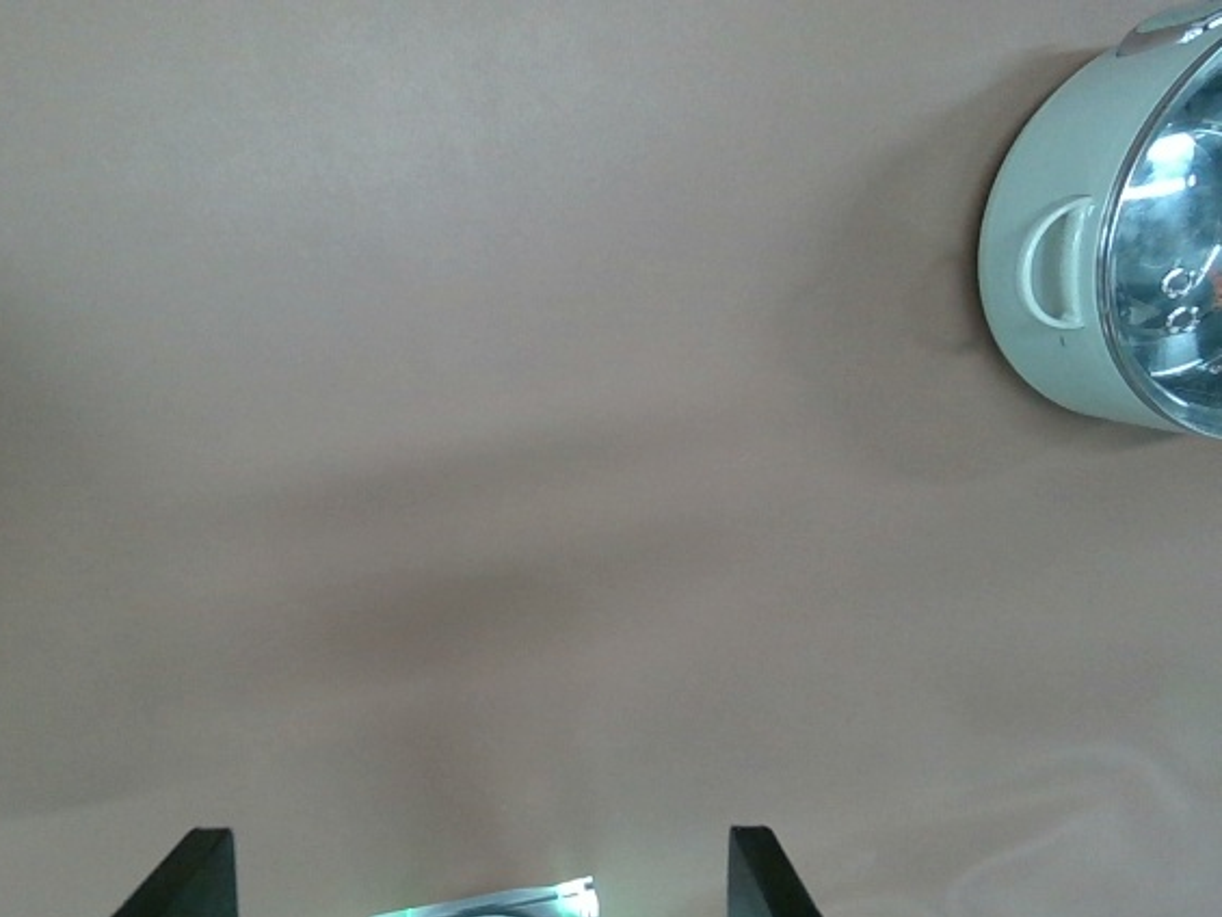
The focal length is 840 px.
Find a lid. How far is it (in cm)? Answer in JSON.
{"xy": [1162, 286], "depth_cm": 46.8}
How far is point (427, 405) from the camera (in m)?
0.573
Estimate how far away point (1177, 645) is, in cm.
68.6
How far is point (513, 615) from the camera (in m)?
0.625
